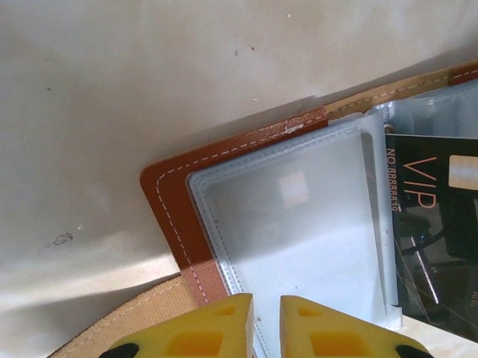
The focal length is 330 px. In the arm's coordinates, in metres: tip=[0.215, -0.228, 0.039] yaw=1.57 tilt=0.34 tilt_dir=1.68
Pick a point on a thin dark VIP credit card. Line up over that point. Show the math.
Thin dark VIP credit card: pixel (456, 238)
Where the gripper would land: (248, 271)
Gap right in the image ≈ 0.062 m
Gap up in the image ≈ 0.013 m
Image right, in the arm's axes = (cos(yaw), sin(yaw)) = (cos(1.57), sin(1.57)) = (0.001, 1.000)
Image up, in the arm's axes = (-sin(yaw), cos(yaw)) = (-1.000, 0.001)
Move = gap right × image right + gap up × image up = 0.062 × (0.001, 1.000) + 0.013 × (-1.000, 0.001) = (-0.013, 0.062) m
New position = tip + move = (0.215, -0.228) + (-0.013, 0.062) = (0.202, -0.166) m
Length of the move = √((-0.013)² + 0.062²) = 0.063 m
Already lined up (within 0.02 m)? 0.063 ≥ 0.02, so no
